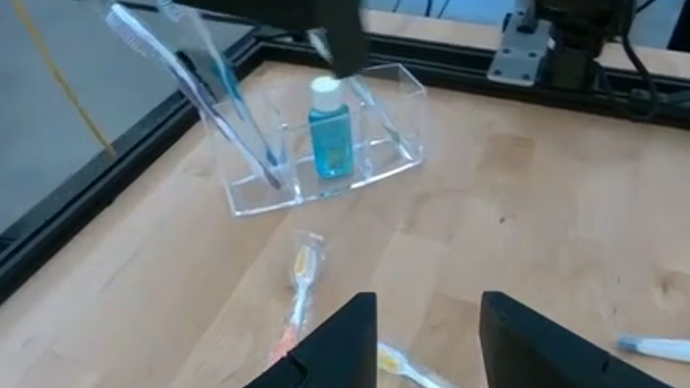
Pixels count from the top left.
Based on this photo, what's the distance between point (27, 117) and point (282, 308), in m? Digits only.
2.365
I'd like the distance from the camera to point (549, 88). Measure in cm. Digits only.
53.8
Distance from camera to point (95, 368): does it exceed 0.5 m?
nope
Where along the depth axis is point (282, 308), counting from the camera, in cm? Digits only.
37.0
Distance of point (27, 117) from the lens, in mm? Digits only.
2290
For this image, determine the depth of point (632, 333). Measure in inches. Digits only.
13.0
